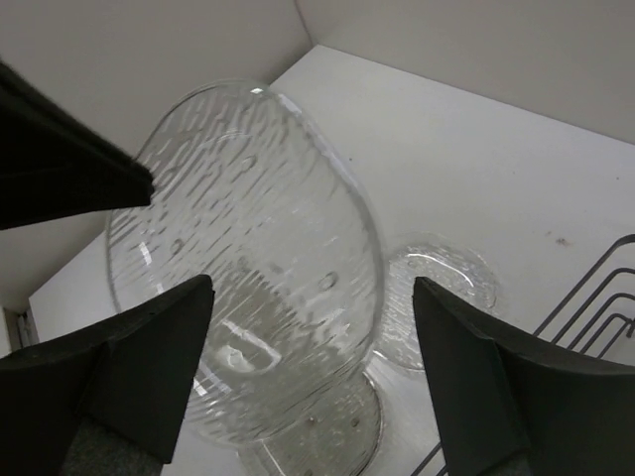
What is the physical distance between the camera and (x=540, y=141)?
1.508 ft

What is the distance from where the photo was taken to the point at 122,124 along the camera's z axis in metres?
0.633

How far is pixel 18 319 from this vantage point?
0.642m

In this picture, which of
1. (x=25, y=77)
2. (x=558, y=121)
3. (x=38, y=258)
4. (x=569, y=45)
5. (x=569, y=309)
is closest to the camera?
(x=569, y=309)

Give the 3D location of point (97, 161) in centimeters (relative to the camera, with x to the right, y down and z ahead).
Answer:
(-10.4, -3.4, 17.6)

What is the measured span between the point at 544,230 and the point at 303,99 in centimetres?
44.8

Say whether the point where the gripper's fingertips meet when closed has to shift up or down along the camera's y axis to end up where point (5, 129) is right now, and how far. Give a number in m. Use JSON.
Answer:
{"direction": "up", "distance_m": 0.061}

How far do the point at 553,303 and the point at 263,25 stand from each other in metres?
0.645

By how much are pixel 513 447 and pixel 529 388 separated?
0.014m

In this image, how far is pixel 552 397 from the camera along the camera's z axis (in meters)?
0.055

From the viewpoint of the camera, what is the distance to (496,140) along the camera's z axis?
1.583 ft

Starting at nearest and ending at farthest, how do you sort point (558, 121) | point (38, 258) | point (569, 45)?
point (569, 45) → point (558, 121) → point (38, 258)

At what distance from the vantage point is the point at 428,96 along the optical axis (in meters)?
0.570

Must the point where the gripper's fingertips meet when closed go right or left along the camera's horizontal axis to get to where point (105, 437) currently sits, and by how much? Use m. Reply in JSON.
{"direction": "left", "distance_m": 0.039}

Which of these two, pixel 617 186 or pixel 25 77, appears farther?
pixel 25 77

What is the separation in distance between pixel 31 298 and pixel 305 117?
0.550 meters

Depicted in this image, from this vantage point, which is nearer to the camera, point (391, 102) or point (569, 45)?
point (569, 45)

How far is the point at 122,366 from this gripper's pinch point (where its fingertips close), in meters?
0.077

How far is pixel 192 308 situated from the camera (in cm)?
12.5

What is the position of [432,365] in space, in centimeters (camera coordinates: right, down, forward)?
(3.2, 4.0, 11.8)

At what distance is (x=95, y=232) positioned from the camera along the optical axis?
68.5 centimetres

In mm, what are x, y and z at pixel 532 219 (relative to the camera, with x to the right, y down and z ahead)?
(219, -16, 411)

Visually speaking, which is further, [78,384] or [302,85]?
[302,85]

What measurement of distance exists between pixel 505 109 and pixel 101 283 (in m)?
0.638

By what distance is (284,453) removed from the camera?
370 millimetres

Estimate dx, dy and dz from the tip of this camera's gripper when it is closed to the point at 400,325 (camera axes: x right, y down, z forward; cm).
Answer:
(8.2, 7.4, 25.1)

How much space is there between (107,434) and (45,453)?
0.57 inches
